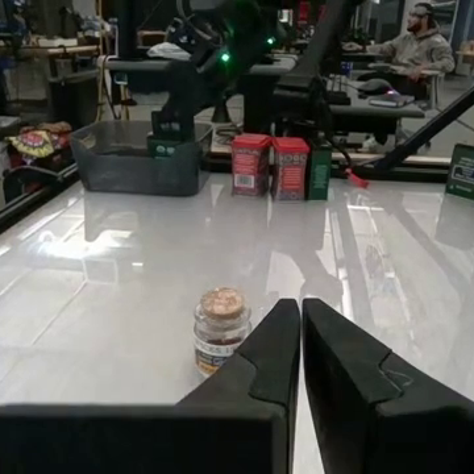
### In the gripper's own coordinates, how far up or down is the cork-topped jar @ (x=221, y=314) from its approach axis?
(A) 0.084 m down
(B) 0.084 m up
(A) 0.084 m down

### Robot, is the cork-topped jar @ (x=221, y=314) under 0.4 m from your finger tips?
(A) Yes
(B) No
(A) Yes

